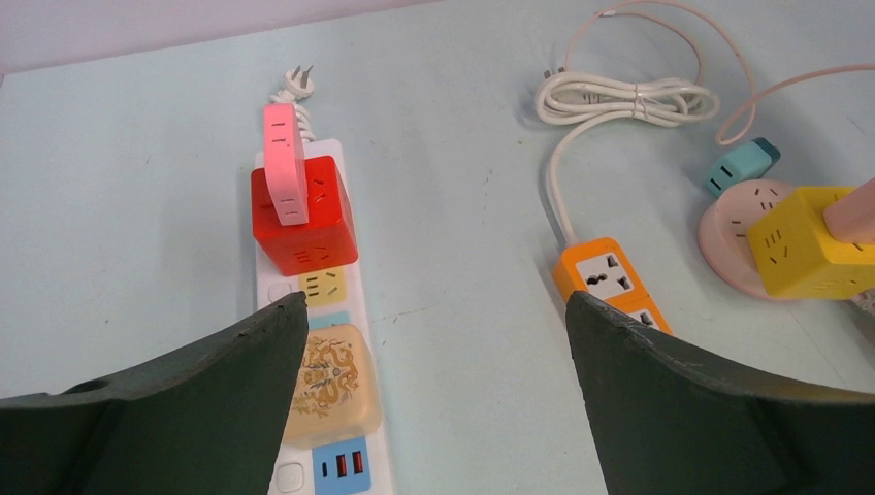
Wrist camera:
**Question:** If this photo were printed and then turned round through a full circle, which side would the red cube adapter @ (304, 217) be on, left or right?
**Answer:** Left

**Question:** Of the two sideways gaps around the pink plug @ (285, 175), is the gap to the left border the larger one?
**Answer:** No

**Question:** Suppose the image is cut in two down the middle and only the right piece is saved. Is the pink plug @ (285, 175) in the saved piece?
**Answer:** No

**Question:** To push the red cube adapter @ (304, 217) away from the gripper, which side of it should your hand go on, right or left, as seen from the camera?
**Answer:** Right

